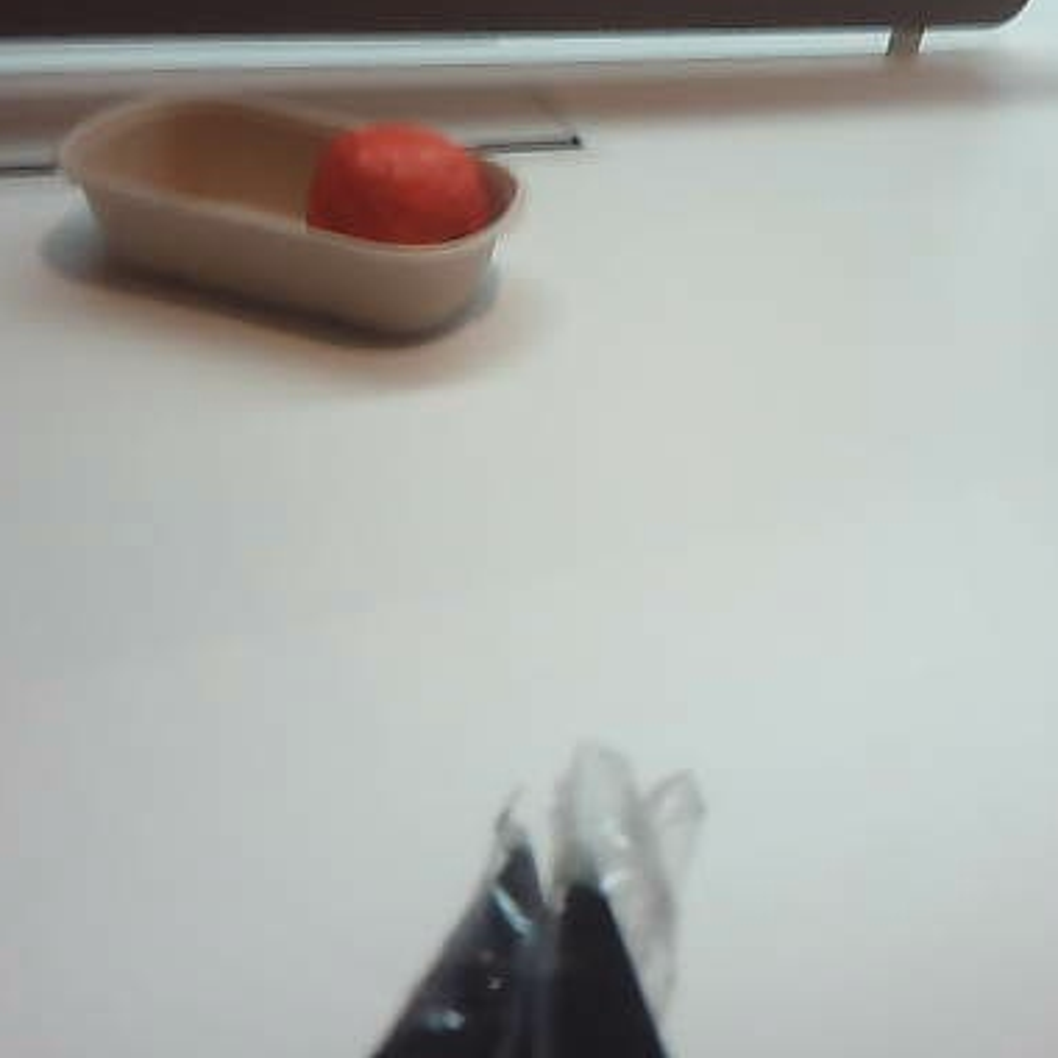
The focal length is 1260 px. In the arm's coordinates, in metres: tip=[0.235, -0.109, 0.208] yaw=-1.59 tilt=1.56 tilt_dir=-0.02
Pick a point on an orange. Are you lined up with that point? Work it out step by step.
Orange: pixel (399, 185)
Going straight down, the gripper lands: below the picture
Error right in the picture ≈ -0.092 m
Error up in the picture ≈ 0.406 m
Picture right, in the arm's axes = (cos(yaw), sin(yaw)) = (cos(-1.59), sin(-1.59)) = (-0.019, -1.000)
Picture up, in the arm's axes = (-sin(yaw), cos(yaw)) = (1.000, -0.019)
Move = error right × picture right + error up × picture up = -0.092 × (-0.019, -1.000) + 0.406 × (1.000, -0.019) = (0.408, 0.084) m
Target = tip + move = (0.235, -0.109) + (0.408, 0.084) = (0.643, -0.025) m
Length of the move = √(0.408² + 0.084²) = 0.417 m
Lined up (within 0.02 m)? 0.417 ≥ 0.02, so no
